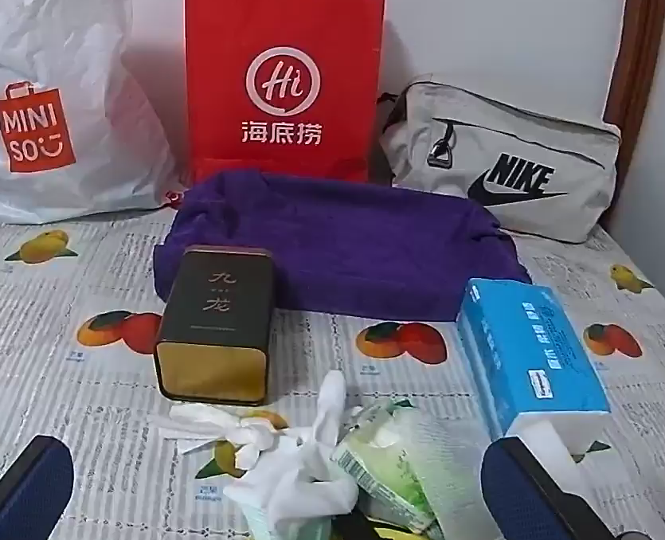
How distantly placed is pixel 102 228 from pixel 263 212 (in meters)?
0.194

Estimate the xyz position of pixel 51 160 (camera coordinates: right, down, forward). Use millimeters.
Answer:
(-300, -124, 458)

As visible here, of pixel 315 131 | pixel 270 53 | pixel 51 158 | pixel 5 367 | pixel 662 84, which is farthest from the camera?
pixel 662 84

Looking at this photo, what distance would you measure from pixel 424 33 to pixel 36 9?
0.524 metres

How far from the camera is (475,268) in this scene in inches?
21.47

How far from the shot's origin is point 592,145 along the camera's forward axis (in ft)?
2.040

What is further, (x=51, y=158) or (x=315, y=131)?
(x=315, y=131)

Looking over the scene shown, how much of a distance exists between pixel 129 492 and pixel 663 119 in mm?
924

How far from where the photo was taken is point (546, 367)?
34.4 cm

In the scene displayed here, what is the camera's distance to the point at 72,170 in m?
0.473

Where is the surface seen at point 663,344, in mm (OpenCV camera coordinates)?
(399, 80, 484)

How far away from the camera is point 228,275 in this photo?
380mm

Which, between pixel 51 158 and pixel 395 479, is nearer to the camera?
pixel 395 479

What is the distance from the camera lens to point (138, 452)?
30.4cm

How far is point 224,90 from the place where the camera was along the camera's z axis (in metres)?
0.544

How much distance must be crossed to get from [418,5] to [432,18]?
0.094 feet

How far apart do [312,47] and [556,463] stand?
1.582 feet

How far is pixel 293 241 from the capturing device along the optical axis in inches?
21.28

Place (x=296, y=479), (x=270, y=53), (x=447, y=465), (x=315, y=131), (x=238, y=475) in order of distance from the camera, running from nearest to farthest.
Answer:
(x=296, y=479) → (x=447, y=465) → (x=238, y=475) → (x=270, y=53) → (x=315, y=131)

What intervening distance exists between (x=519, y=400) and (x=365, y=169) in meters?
0.383

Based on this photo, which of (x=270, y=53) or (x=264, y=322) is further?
(x=270, y=53)

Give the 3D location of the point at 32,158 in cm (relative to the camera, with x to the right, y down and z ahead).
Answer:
(-32.3, -12.8, 45.2)

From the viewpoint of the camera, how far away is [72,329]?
1.282 feet
